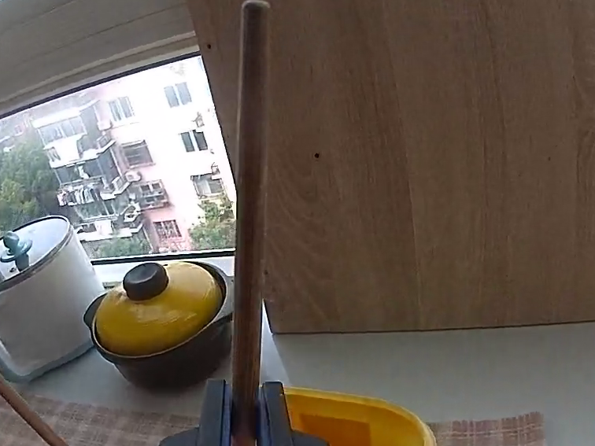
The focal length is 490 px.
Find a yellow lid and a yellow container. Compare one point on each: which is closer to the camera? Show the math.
Yellow lid: at (158, 306), depth ≈ 50.6 cm
Yellow container: at (381, 444), depth ≈ 29.7 cm
Depths: 29.7 < 50.6
Answer: yellow container
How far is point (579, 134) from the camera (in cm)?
34.6
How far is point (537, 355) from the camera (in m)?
0.421
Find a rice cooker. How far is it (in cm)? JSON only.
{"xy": [31, 284], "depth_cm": 55.4}
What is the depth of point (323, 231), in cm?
48.3
